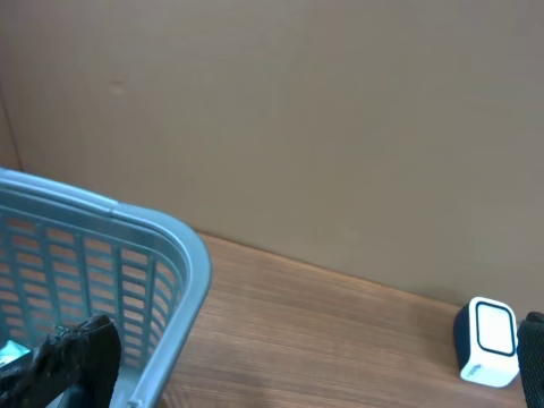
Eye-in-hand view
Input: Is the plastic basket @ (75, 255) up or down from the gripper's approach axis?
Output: Down.
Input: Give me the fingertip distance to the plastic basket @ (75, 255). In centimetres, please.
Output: About 34.5 cm.
